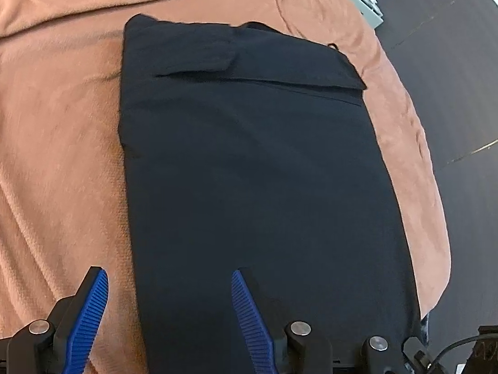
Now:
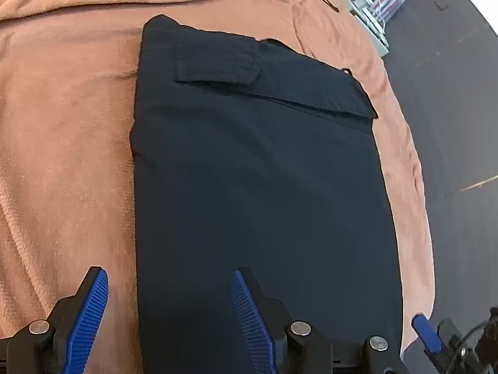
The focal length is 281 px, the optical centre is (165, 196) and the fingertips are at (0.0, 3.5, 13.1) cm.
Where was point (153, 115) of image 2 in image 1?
[136, 110]
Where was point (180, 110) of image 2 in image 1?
[160, 103]
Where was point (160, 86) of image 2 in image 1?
[141, 82]
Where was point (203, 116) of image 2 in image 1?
[182, 106]
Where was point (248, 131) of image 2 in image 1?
[228, 115]
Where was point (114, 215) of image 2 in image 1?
[110, 203]
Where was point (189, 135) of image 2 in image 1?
[170, 124]
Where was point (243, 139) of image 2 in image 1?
[223, 124]
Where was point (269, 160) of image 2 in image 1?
[251, 140]
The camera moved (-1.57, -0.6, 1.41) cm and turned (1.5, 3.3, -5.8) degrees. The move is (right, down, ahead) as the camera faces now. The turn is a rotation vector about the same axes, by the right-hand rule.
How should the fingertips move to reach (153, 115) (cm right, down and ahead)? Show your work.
In image 1: (136, 110)
Lens distortion: small
Corrected for the turn = (136, 110) rotated by (-1.5, -3.3, 5.8) degrees = (128, 114)
Disparity in x = 128 − 153 = -25 px
Pixels from centre = 128 − 165 = -37 px
Depth = (focal length × move right − pixels from centre × move ahead) / disparity = (281 × (-1.57) − (-37) × 1.41) / (-25) = (-441.17 − (-52.17)) / (-25) = -389 / (-25) = 15.6 cm
Right of the camera = (x − centre x) × depth / focal length = (153 − 165) × 15.6 / 281 = -0.7 cm
Down from the camera = (y − centre y) × depth / focal length = (115 − 196) × 15.6 / 281 = -4.5 cm
Offset = (right, down, depth) − fingertips = (-0.7, -4.5, 15.6) − (0.0, 3.5, 13.1) = (-0.7, -8.0, 2.5) cm
Between the fingers? no
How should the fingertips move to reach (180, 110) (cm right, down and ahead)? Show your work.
In image 1: (160, 103)
Lens distortion: small
Corrected for the turn = (160, 103) rotated by (-1.5, -3.3, 5.8) degrees = (153, 110)
Disparity in x = 153 − 180 = -27 px
Pixels from centre = 153 − 165 = -12 px
Depth = (focal length × move right − pixels from centre × move ahead) / disparity = (281 × (-1.57) − (-12) × 1.41) / (-27) = (-441.17 − (-16.92)) / (-27) = -424.25 / (-27) = 15.7 cm
Right of the camera ≈ 0.9 cm
Down from the camera ≈ -5.0 cm
Offset = (right, down, depth) − fingertips = (0.9, -5.0, 15.7) − (0.0, 3.5, 13.1) = (0.9, -8.5, 2.6) cm
Between the fingers? no
